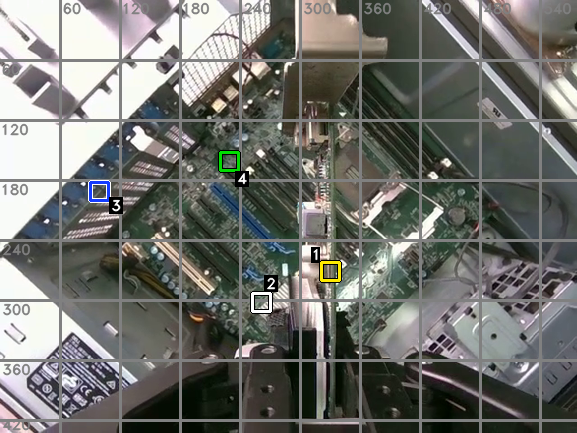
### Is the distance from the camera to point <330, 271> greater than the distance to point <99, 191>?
No.

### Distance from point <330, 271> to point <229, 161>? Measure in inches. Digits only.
11

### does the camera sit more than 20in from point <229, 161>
No.

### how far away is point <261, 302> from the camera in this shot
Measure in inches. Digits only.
16

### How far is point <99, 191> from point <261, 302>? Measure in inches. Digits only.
8

